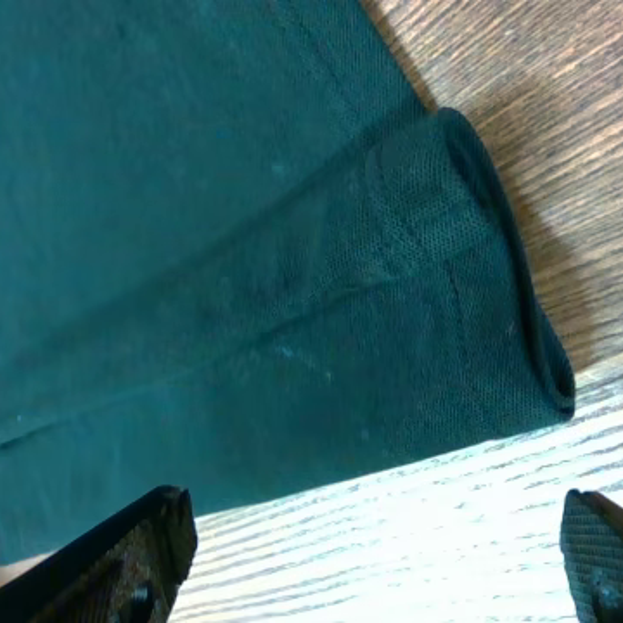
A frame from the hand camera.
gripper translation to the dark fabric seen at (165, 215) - 6.8 centimeters left, 2.5 centimeters up, 10.2 centimeters forward.
